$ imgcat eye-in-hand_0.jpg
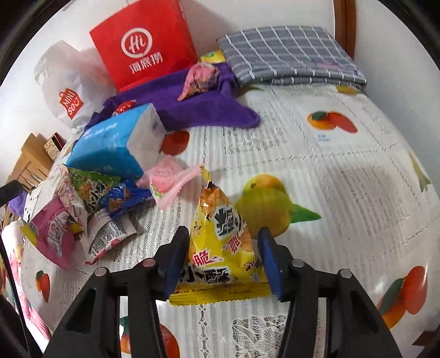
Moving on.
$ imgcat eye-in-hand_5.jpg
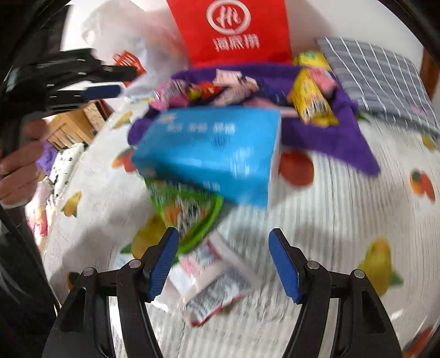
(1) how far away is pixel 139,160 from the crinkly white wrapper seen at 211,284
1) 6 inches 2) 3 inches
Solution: 1
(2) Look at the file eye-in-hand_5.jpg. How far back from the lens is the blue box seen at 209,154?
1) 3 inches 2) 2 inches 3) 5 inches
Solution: 3
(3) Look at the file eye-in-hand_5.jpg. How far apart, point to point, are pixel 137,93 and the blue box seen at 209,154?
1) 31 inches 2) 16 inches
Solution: 2
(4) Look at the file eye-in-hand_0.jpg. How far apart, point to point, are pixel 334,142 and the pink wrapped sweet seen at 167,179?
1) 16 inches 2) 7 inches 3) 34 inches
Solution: 2
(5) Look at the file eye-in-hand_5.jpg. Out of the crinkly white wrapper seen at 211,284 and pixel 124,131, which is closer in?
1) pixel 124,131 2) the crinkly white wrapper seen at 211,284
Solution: 2
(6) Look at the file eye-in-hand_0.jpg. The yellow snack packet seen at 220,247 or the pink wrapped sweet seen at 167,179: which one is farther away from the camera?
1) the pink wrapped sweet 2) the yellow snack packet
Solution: 1
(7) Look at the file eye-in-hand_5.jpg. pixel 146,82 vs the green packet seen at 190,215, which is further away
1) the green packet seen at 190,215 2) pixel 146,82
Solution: 2
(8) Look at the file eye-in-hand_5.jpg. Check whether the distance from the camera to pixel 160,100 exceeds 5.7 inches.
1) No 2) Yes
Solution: 2
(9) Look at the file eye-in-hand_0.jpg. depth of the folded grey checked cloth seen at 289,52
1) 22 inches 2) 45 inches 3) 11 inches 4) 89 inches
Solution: 3
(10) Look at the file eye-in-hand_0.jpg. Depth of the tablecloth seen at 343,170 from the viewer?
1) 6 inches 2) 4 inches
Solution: 1
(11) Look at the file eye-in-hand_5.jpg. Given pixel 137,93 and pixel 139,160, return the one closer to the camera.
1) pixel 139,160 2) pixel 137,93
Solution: 1
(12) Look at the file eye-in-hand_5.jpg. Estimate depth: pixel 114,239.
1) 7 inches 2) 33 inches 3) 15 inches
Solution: 1
